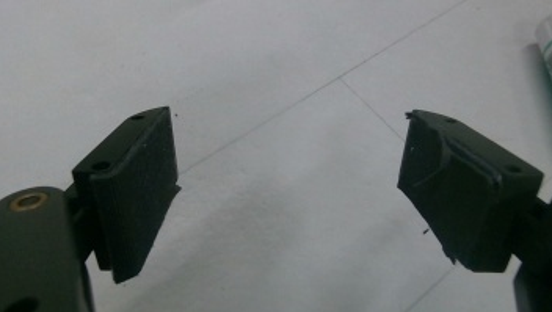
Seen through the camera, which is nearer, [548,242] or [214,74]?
[548,242]

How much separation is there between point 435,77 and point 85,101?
0.168 m

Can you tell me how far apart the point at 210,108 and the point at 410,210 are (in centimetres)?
9.7

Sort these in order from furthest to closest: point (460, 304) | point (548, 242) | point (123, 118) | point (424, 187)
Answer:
point (123, 118), point (460, 304), point (424, 187), point (548, 242)

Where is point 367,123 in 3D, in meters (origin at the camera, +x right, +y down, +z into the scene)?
(0.041, -0.015, 0.155)

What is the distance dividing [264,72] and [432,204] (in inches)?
4.05

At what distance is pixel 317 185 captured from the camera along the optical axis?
141 mm

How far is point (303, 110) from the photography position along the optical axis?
0.158 metres

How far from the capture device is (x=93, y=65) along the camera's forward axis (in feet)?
0.554

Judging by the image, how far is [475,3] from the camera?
191 millimetres

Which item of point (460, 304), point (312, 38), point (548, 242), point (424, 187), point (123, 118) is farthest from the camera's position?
point (312, 38)

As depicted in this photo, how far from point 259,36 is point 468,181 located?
0.131 metres

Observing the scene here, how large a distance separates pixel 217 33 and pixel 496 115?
141mm

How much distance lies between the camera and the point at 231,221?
133mm

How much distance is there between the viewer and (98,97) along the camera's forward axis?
0.160 meters

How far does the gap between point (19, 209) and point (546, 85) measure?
212 mm

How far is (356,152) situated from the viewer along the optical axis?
14.8 cm

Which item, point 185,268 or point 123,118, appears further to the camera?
point 123,118

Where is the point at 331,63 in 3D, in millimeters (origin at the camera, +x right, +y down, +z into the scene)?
(27, -46, 170)

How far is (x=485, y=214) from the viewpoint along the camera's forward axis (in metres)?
0.077

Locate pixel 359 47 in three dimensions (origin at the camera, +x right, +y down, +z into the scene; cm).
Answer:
(4.3, -5.5, 17.6)

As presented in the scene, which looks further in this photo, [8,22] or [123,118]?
[8,22]

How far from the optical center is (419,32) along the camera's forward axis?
18.1cm
